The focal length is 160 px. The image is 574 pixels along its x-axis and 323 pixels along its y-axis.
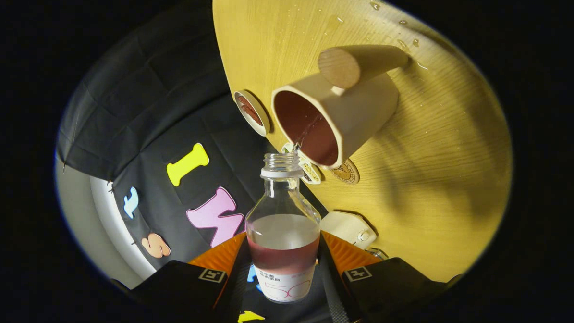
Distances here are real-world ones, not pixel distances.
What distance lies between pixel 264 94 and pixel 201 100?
741 mm

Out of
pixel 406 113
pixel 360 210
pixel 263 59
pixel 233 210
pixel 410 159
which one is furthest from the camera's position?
pixel 233 210

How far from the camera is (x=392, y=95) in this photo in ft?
0.385

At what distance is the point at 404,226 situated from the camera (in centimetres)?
25.4

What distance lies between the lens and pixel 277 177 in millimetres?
106

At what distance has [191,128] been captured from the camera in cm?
84.0

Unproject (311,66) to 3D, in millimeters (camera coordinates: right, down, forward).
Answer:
(37, -165, 193)

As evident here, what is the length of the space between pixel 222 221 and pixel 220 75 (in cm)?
98.6

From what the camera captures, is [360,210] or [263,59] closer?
[263,59]

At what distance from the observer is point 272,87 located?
334 mm

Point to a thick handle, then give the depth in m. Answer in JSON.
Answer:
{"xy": [354, 64], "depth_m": 0.051}

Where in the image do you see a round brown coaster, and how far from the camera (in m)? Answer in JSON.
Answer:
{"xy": [346, 172], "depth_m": 0.324}

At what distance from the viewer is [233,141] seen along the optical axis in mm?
798

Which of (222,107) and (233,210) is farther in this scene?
(222,107)

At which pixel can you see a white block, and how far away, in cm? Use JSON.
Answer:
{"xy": [347, 228], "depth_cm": 35.2}

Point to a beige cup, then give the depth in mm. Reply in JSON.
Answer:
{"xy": [359, 110], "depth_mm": 100}

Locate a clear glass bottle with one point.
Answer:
(283,216)

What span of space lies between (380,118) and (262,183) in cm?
65.9

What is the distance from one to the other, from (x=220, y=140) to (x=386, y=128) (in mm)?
803

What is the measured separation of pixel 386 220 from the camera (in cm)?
30.6

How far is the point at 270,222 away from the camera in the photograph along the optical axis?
0.101 meters

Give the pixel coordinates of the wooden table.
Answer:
(445, 182)

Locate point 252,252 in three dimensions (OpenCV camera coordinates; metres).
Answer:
(-0.028, 0.083, 0.104)
